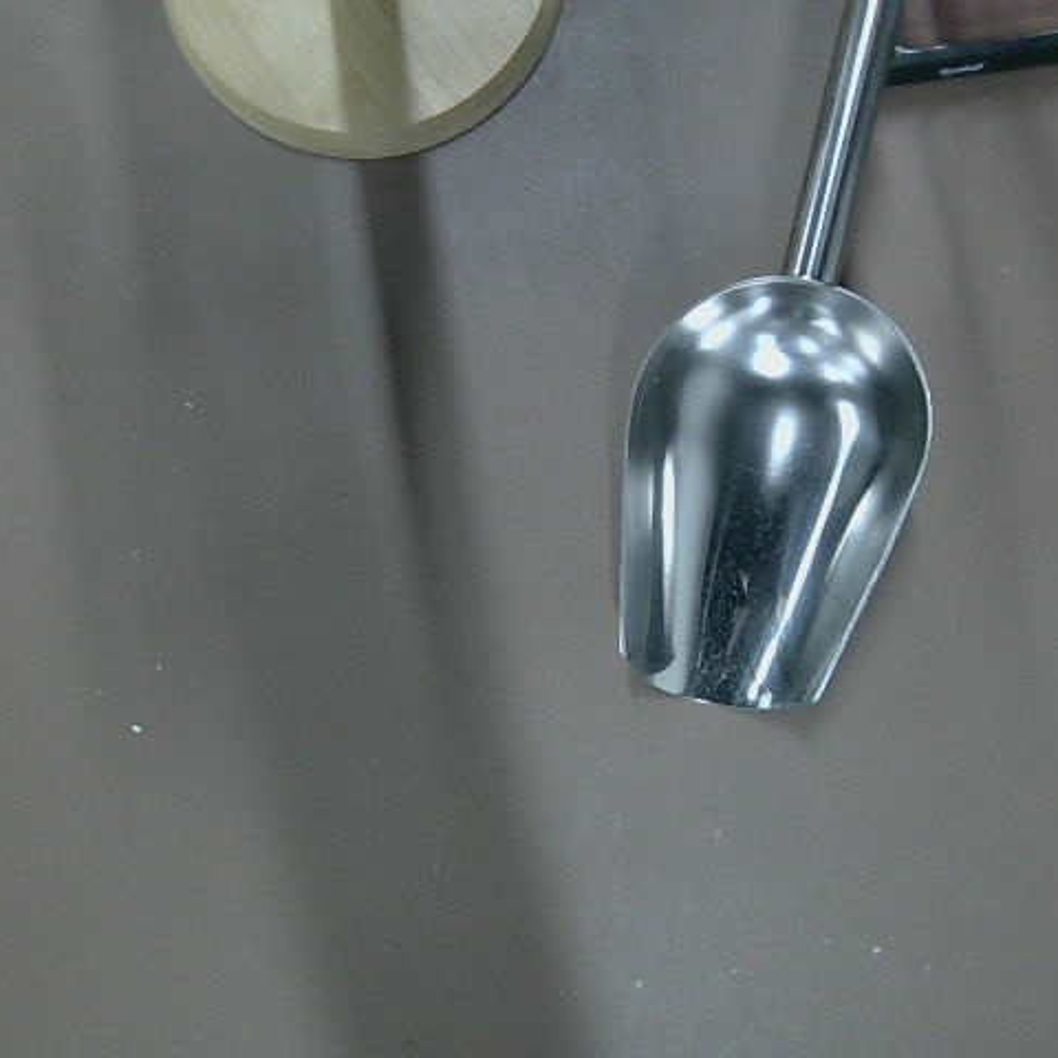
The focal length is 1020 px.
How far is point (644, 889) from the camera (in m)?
0.361
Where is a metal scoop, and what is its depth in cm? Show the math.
Location: (772, 519)
Endpoints: (668, 329), (922, 371)
Apparent span = √((922 − 668)² + (371 − 329)²) = 257 px
Real span ≈ 8.2 cm
Depth = focal length × real span / apparent span = 1020 × 8.2 / 257 = 32.5 cm
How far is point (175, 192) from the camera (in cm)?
37.5
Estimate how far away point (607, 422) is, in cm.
36.8
